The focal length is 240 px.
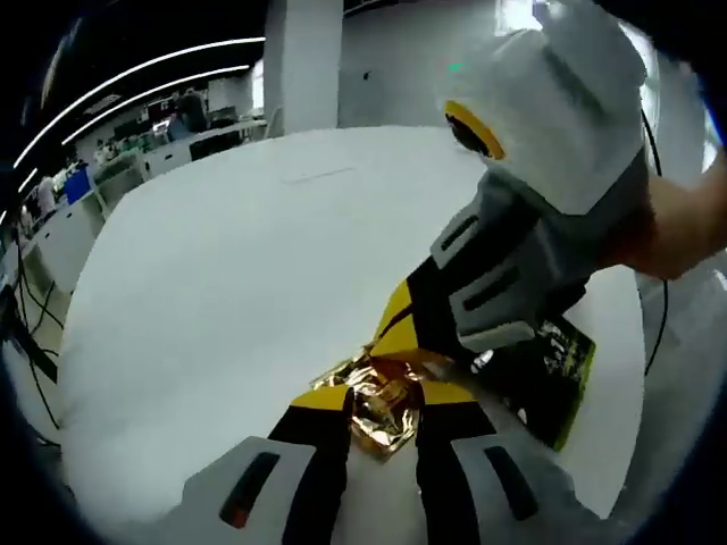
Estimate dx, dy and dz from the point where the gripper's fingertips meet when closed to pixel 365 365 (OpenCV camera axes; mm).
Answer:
(1, 7, 16)

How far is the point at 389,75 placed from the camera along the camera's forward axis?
2.262 meters

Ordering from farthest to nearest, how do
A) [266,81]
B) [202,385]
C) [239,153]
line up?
[266,81], [239,153], [202,385]

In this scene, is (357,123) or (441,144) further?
(357,123)

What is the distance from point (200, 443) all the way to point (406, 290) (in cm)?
16.2

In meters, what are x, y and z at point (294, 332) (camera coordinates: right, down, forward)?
(-0.052, 0.043, 0.162)

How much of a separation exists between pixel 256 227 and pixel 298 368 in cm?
19.7

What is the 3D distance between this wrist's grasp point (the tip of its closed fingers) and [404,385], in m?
0.029

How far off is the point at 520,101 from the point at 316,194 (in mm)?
334

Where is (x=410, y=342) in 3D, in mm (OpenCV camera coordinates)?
(21, 34, 113)

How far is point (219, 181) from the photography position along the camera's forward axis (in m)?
0.428

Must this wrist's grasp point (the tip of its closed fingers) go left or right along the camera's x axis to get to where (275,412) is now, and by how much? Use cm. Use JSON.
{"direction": "left", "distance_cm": 5.2}

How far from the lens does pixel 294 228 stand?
26.8 centimetres

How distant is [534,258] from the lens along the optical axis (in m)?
0.075

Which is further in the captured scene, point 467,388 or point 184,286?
point 184,286

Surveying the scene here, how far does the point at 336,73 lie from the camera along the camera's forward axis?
6.973 ft

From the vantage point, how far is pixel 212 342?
14.8 cm

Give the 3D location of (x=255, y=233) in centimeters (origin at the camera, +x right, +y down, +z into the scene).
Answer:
(-13.4, -4.6, 26.0)

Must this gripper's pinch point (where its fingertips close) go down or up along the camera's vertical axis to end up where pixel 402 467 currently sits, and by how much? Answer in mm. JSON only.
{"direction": "down", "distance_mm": 53}

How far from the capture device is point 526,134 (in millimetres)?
46

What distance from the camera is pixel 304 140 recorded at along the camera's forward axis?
73.6 centimetres

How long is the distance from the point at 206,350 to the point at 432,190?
0.382 meters

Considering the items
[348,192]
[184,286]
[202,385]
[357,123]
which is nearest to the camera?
[202,385]

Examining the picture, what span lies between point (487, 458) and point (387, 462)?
74 millimetres

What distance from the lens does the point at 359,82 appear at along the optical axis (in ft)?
8.382

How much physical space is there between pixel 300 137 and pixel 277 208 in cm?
64.7

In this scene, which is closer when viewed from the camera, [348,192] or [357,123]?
[348,192]
